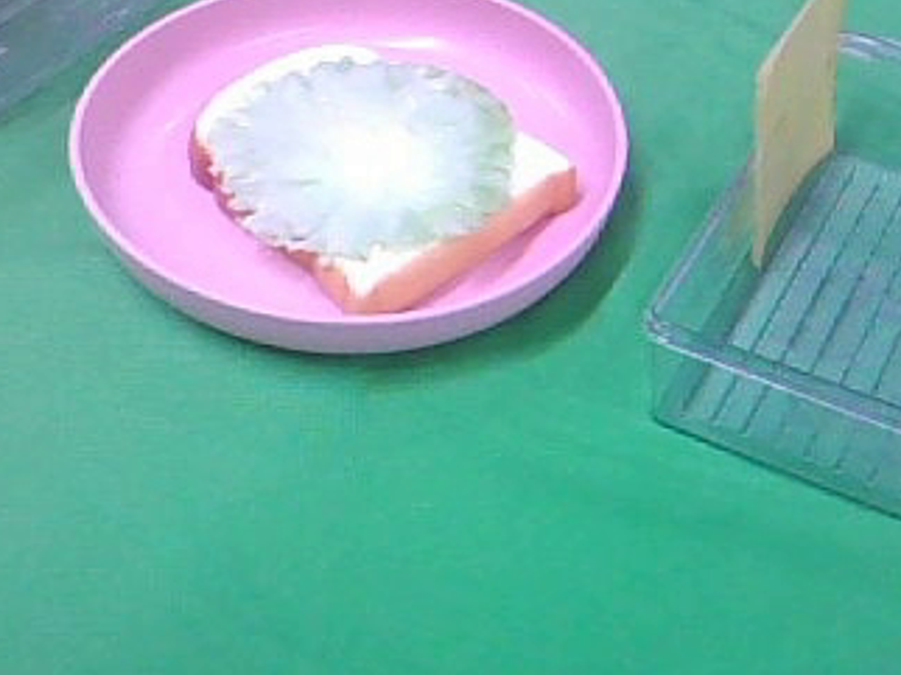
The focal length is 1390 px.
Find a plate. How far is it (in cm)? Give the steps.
Position in the image: (158, 217)
Endpoints: (71, 162), (625, 162)
Span in pixels = 625 - 71 = 554 px
Actual span ≈ 20.1 cm
Distance = focal length · actual span / span in pixels = 1390 · 20.1 / 554 = 50.4 cm
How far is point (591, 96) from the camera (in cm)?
54.5
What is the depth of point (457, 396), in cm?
47.4
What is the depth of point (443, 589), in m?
0.422
